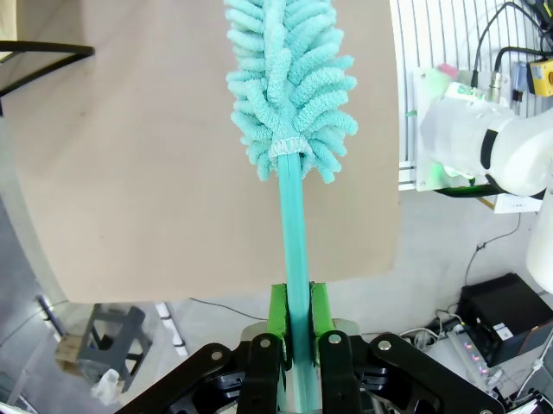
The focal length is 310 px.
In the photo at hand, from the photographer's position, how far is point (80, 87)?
13.61 inches

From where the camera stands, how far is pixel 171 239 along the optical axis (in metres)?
0.446

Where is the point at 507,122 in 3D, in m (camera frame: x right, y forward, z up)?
(0.316, 0.342, 0.124)

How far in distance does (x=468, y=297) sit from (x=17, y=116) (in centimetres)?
209.9

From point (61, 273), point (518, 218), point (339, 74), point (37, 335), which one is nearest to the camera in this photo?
point (339, 74)

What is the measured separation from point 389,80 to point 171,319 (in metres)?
1.629

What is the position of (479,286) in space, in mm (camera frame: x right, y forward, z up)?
(1239, 1646, -464)

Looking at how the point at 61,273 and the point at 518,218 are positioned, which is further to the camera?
the point at 518,218

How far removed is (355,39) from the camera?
349mm

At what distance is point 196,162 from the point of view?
1.322 ft

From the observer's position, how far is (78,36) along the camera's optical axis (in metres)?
0.316

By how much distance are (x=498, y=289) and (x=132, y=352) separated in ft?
7.421

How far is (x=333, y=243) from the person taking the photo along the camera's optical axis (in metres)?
0.467

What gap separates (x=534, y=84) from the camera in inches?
18.64

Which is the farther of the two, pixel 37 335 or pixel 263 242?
pixel 37 335

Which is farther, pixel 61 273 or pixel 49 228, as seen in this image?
pixel 61 273

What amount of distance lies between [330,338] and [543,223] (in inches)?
13.08

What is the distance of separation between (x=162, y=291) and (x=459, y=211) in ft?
4.880

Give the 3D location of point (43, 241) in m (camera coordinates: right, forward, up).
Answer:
(-0.411, 0.434, -0.050)

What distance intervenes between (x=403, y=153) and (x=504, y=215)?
1.407 m

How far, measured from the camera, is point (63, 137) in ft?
1.216

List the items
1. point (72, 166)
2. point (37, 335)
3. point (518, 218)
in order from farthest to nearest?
point (37, 335) > point (518, 218) > point (72, 166)

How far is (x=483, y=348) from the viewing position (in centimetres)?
141.0
